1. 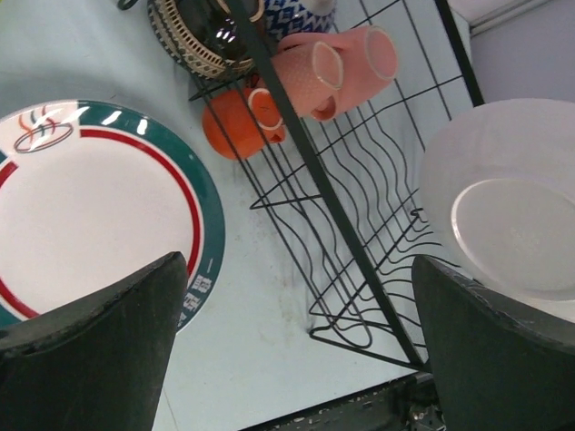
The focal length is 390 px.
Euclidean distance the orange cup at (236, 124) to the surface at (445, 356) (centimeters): 28
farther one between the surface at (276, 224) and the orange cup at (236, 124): surface at (276, 224)
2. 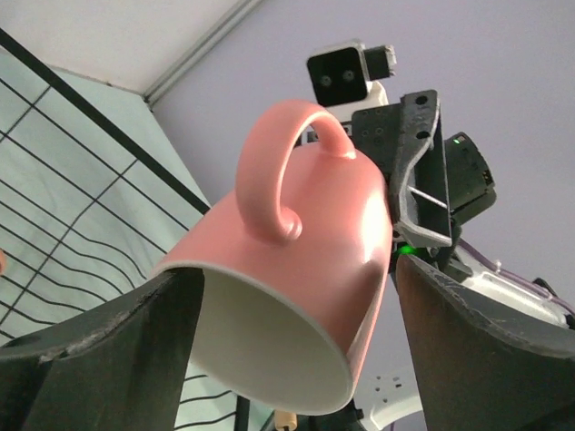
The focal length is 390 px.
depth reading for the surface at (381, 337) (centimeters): 86
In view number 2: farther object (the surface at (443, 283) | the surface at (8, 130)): surface at (8, 130)
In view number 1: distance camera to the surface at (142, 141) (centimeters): 33
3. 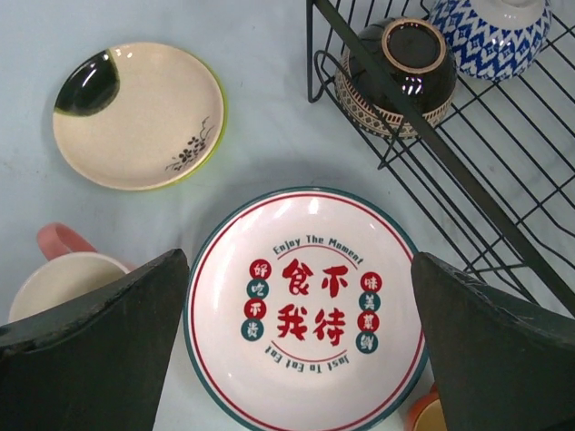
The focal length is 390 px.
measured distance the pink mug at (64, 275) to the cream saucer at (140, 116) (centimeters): 18
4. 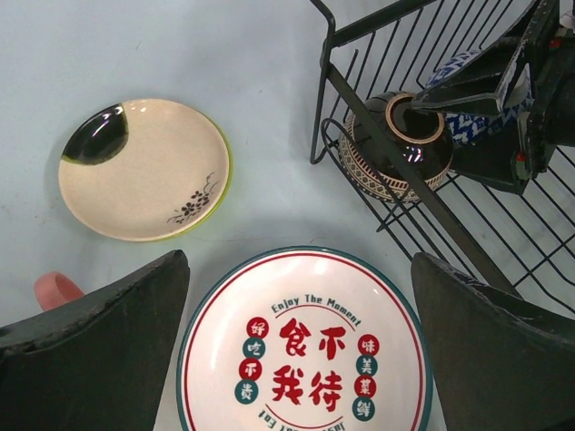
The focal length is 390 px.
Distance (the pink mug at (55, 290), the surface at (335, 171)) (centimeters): 27
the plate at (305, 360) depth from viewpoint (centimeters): 32
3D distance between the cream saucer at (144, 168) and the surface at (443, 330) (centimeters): 34
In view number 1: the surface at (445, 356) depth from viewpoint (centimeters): 11
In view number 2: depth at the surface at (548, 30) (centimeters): 70
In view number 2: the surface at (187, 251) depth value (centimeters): 12
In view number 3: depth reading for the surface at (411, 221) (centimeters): 36
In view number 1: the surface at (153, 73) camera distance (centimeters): 37
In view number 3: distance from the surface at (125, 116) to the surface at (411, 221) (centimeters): 29
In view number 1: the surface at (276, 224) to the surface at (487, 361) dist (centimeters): 33
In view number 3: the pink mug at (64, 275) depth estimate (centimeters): 27
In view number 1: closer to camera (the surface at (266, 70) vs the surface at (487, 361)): surface at (487, 361)
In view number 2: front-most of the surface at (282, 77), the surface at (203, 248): surface at (203, 248)
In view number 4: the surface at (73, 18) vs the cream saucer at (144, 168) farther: surface at (73, 18)
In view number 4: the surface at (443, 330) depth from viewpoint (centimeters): 11
